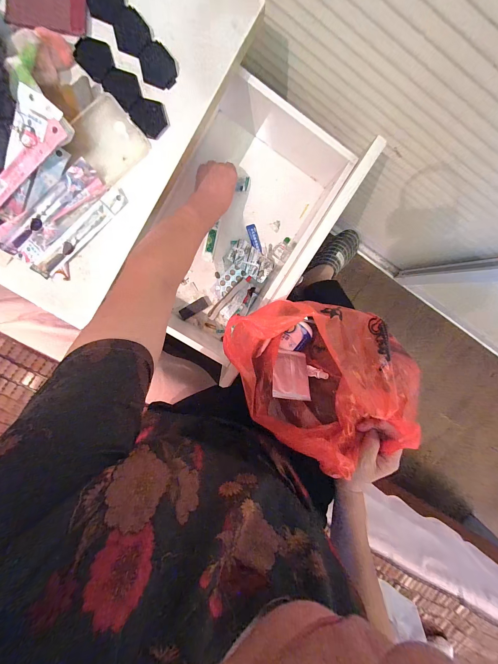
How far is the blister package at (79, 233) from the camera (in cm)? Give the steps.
Opposite edges: (39, 274), (123, 190)
Real span ~ 18.0 cm
Span in the image = sqrt((123 - 39)**2 + (274 - 190)**2) = 119 px
Focal length ~ 250 px
Depth = focal length * real span / span in the image = 250 * 18.0 / 119 = 37.8 cm
